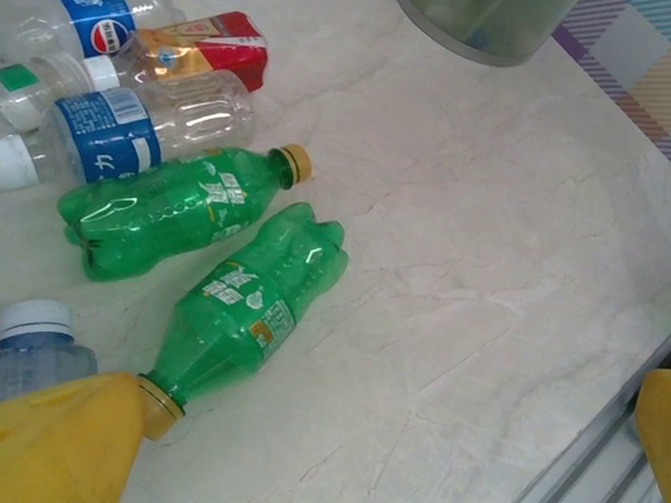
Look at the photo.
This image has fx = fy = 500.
Would nudging the green bottle at column 233, row 320 rightward in the camera's view give it more room from the white cap at column 29, row 317?
yes
Someone sees this photo reflected in a mirror. Which half, right or left, should they look at to find the white cap at column 29, row 317?
right
Rotate the picture 90 degrees clockwise: which edge, bottom or top, is the green bottle at column 233, row 320 now closer to?
top
